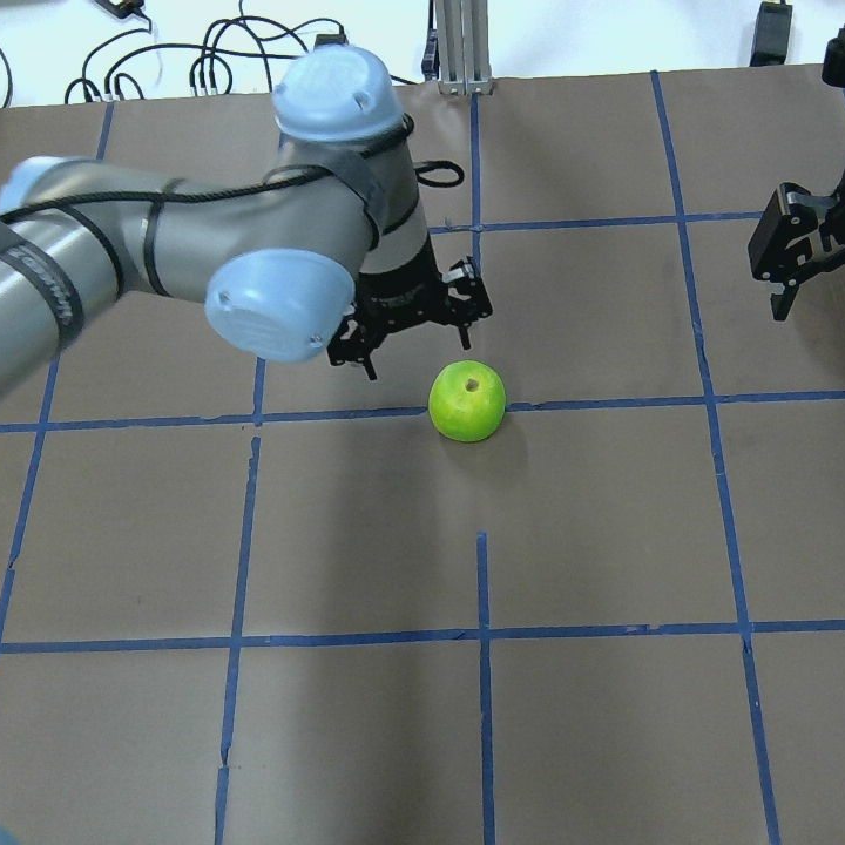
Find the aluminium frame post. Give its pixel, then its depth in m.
(461, 26), 0.971 m
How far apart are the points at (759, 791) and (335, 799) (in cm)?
37.5
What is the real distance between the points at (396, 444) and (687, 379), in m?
0.320
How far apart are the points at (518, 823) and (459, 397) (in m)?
0.393
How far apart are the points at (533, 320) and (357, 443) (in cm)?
24.1
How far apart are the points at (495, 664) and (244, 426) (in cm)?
37.0
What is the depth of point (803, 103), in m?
1.034
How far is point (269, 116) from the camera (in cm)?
108.1
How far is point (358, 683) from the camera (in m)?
0.772
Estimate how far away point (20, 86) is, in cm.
123.6
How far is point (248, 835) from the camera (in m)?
0.722
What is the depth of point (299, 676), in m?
0.777
